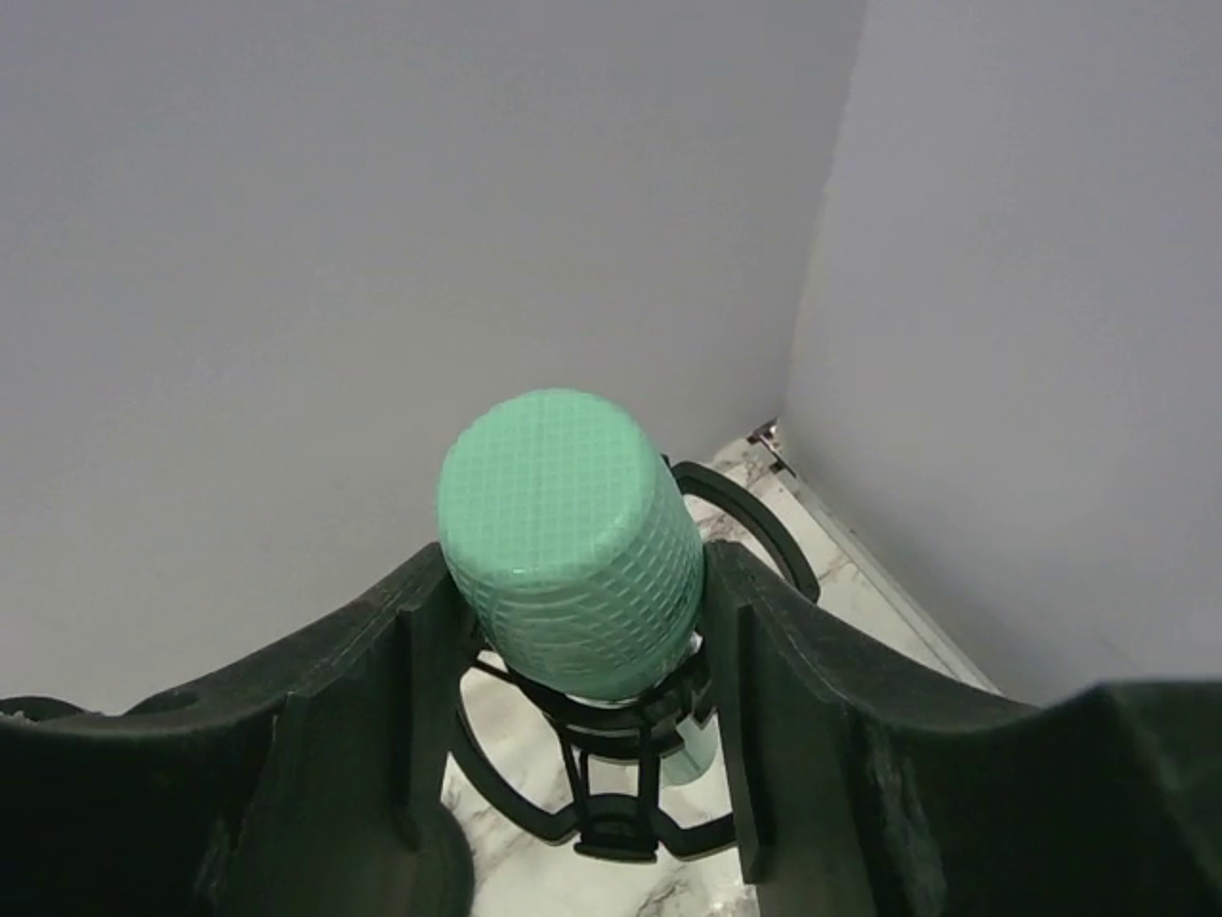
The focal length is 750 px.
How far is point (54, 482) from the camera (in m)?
0.276
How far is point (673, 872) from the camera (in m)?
0.409
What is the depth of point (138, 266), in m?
0.239
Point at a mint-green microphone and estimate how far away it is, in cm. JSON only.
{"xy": [569, 539], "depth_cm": 10.7}
